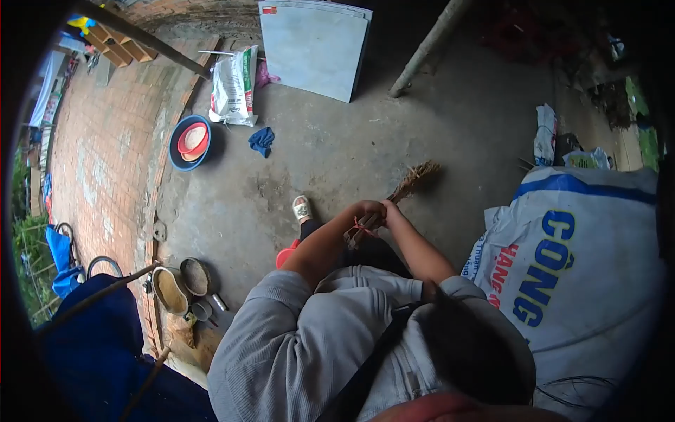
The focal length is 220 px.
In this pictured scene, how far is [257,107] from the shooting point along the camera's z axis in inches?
49.93

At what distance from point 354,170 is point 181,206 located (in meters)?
1.339

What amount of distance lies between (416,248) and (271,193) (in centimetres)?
110.2

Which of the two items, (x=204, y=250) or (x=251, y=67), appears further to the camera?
(x=204, y=250)

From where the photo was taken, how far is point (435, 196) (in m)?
1.189

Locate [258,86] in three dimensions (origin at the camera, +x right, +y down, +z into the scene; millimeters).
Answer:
(-565, -831, 1219)

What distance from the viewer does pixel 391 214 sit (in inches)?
22.77

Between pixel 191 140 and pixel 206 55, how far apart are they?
71.3 cm

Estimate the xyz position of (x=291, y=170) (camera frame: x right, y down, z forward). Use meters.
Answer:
(-0.325, -0.251, 1.334)

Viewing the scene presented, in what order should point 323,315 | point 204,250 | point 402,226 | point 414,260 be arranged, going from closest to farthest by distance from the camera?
point 323,315, point 414,260, point 402,226, point 204,250

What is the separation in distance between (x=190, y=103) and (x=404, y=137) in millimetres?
1635

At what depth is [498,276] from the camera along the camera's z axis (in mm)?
1133

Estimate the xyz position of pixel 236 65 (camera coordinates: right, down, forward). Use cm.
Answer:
(-71.3, -97.1, 108.7)

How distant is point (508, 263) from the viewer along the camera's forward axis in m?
1.083

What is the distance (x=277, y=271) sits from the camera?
341 millimetres

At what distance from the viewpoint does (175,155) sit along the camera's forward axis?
1.210 metres

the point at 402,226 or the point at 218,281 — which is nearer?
the point at 402,226

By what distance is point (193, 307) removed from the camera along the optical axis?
1326 mm

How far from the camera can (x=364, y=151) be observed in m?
1.278

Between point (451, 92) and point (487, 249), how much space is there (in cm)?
104.9

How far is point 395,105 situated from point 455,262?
1112mm

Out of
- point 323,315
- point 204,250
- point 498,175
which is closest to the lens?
point 323,315
